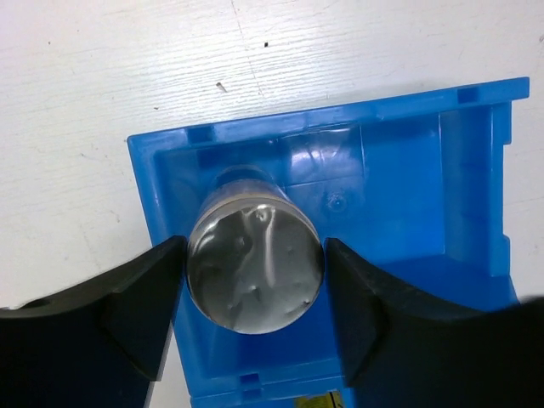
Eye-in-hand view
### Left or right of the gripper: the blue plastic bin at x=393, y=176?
right

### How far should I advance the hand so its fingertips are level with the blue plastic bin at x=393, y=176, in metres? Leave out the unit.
0.117

